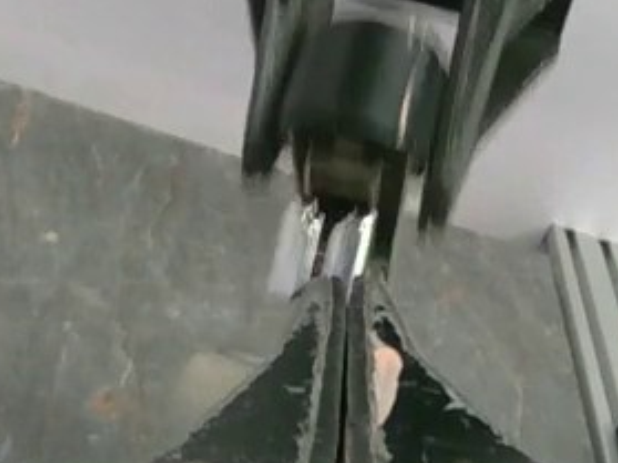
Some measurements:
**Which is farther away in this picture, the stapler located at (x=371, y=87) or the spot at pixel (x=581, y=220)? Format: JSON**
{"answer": "spot at pixel (x=581, y=220)"}

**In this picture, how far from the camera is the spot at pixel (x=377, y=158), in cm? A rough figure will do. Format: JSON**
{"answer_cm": 16}

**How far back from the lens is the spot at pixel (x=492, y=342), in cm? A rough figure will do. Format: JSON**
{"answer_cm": 60}

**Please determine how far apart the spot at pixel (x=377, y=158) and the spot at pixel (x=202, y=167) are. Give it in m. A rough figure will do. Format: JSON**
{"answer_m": 0.50}

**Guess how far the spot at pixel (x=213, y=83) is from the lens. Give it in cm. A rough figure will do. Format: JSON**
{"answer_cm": 69}

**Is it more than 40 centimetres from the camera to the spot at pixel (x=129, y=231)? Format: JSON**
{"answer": true}

